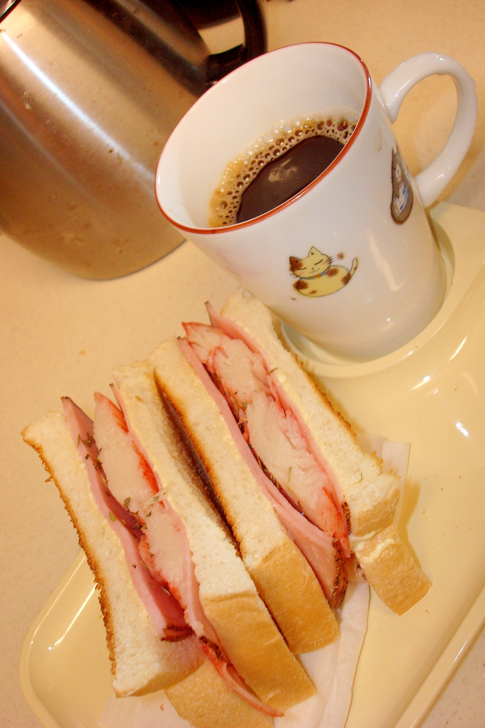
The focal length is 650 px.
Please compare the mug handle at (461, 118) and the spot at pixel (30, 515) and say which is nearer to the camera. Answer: The mug handle at (461, 118)
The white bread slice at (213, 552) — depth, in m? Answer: About 0.215 m
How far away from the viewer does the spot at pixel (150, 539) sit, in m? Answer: About 0.234 m
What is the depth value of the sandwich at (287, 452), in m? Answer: About 0.225 m
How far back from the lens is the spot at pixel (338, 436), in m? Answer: About 0.219 m
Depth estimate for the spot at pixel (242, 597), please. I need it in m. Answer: About 0.200 m
